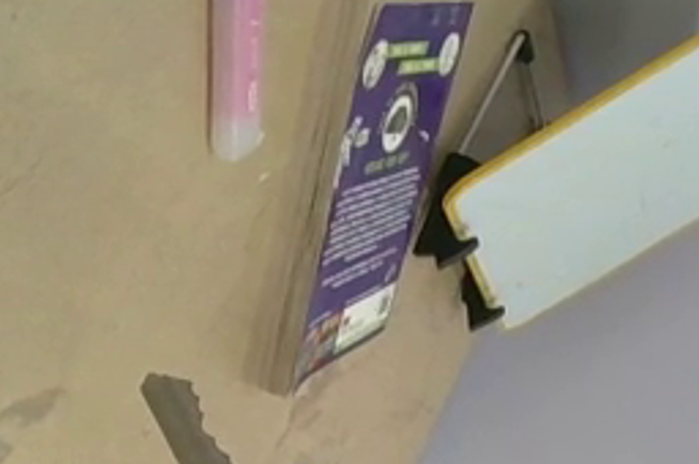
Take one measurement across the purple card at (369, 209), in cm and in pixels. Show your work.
Real span: about 19.2 cm
Opposite edges: (329, 361), (424, 5)
Apparent span = sqrt((424 - 329)^2 + (361 - 5)^2) = 368 px
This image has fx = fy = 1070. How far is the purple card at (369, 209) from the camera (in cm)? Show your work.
Depth = focal length * real span / apparent span = 1070 * 19.2 / 368 = 55.8 cm
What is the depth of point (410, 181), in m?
0.59
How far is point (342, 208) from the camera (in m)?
0.52
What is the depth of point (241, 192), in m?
0.47
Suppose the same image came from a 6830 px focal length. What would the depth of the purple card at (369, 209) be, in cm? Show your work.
Depth = focal length * real span / apparent span = 6830 * 19.2 / 368 = 356.3 cm
